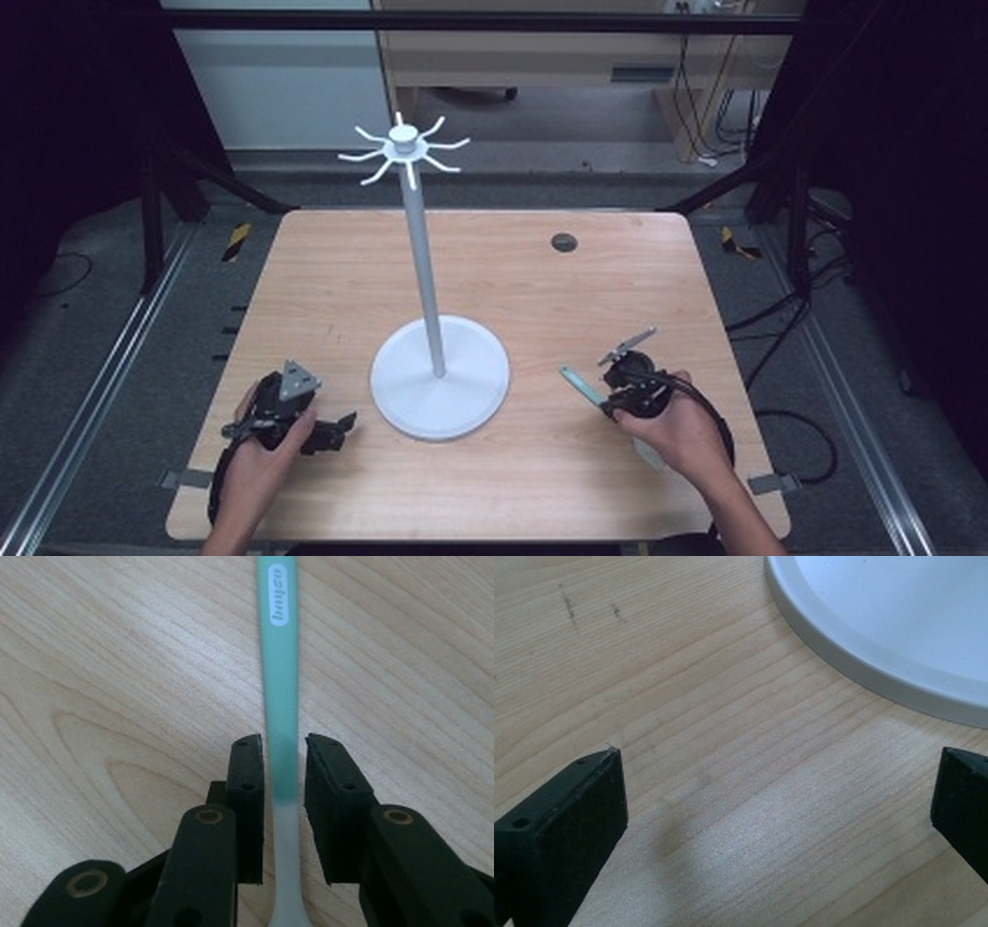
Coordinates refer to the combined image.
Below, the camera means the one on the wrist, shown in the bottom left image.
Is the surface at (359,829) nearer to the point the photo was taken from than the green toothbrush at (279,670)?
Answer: Yep
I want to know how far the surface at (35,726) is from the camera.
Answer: 130 mm
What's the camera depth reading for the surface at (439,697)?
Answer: 128 mm
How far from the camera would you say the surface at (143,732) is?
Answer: 129 mm
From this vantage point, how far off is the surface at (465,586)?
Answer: 131 mm
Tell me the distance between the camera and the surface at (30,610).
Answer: 133 mm
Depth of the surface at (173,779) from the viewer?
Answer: 127 mm
